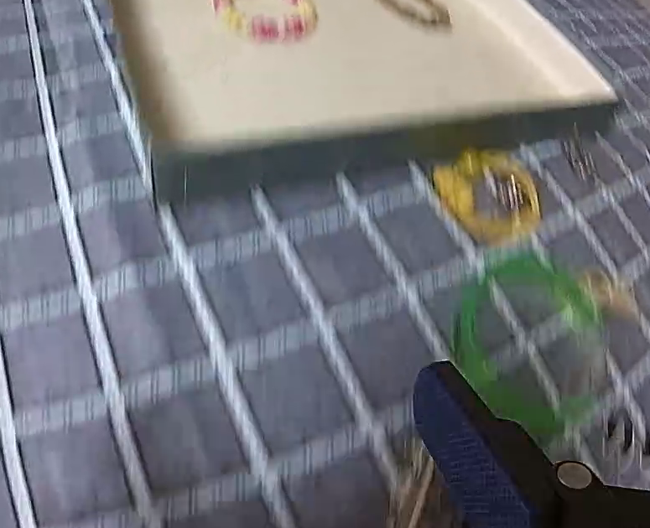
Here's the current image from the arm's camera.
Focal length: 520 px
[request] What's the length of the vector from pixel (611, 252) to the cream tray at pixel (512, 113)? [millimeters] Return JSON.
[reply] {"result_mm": 94}
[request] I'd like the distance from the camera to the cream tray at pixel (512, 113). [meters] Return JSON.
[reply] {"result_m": 0.229}
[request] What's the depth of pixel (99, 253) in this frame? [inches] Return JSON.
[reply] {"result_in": 7.3}
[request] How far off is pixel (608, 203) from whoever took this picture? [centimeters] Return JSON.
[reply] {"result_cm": 27.0}
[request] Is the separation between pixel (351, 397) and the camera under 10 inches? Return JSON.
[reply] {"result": true}
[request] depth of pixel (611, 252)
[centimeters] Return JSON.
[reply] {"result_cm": 24.9}
